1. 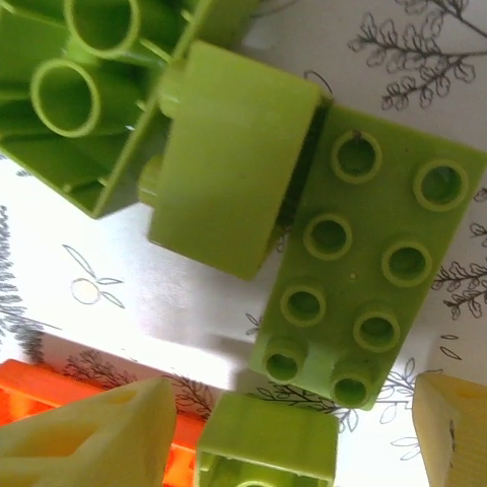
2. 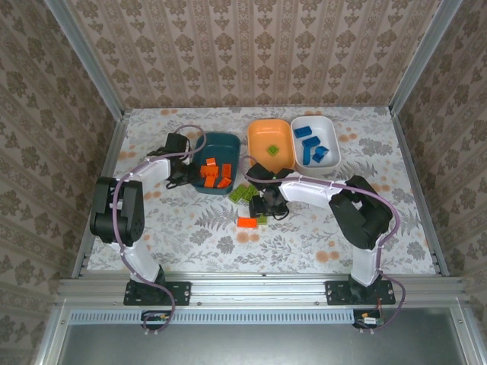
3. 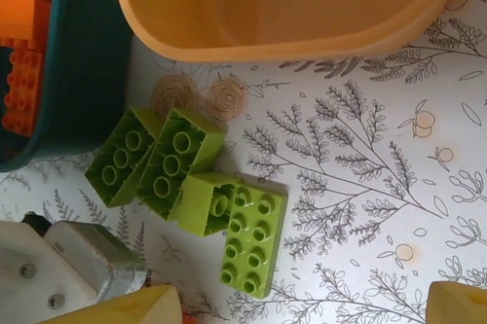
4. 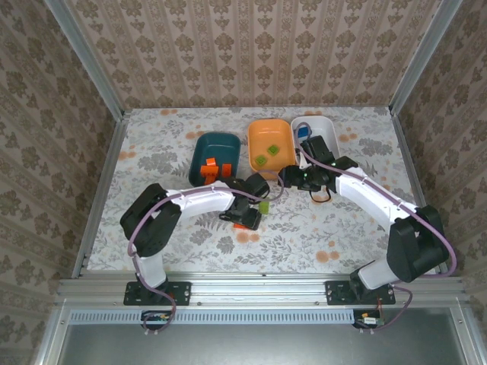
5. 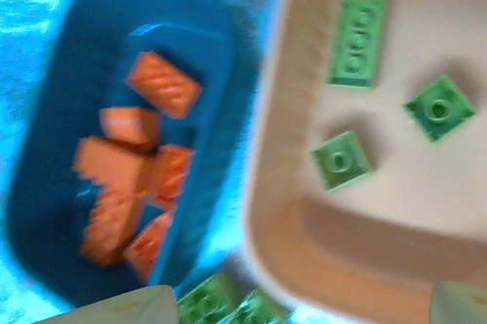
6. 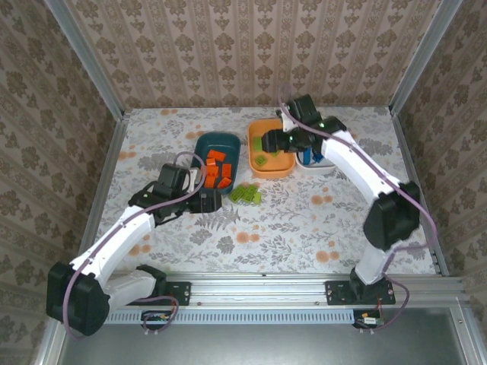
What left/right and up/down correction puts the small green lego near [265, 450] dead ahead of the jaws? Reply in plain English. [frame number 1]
To center the small green lego near [265, 450] on the tool axis, the gripper moves 0.3 in to the left and 0.3 in down.

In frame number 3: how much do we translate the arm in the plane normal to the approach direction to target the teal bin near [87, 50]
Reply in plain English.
In the plane normal to the approach direction, the tool must move to align with the teal bin near [87, 50] by 5.0 in to the left and 1.3 in up.

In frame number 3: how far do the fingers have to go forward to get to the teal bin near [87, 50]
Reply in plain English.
Projected onto the approach axis, the distance from the fingertips to the teal bin near [87, 50] comes to 6.4 in.

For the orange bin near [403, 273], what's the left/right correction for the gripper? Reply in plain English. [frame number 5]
The arm's lateral step to align the jaws with the orange bin near [403, 273] is 2.7 in to the right.

